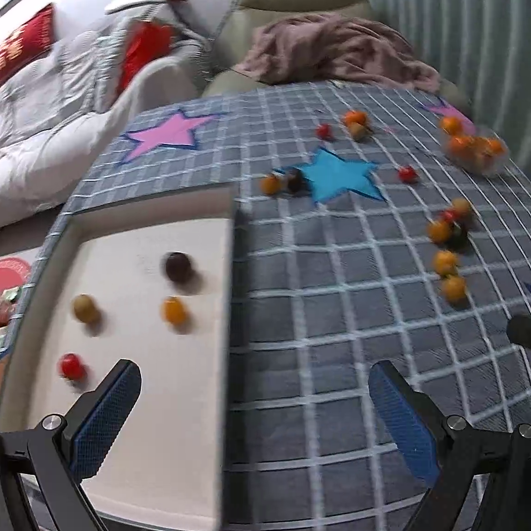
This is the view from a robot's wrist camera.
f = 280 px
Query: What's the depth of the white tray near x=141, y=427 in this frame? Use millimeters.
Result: About 173 millimeters
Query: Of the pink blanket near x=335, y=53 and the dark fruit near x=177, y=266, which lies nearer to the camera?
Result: The dark fruit
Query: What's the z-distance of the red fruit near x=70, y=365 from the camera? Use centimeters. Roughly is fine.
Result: About 19 centimeters
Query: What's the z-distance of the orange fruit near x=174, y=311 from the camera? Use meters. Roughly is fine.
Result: About 0.21 meters
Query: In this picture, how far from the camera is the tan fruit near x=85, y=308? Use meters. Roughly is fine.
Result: About 0.22 meters
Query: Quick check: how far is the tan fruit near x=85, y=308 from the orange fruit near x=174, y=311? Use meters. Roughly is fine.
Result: About 0.09 meters
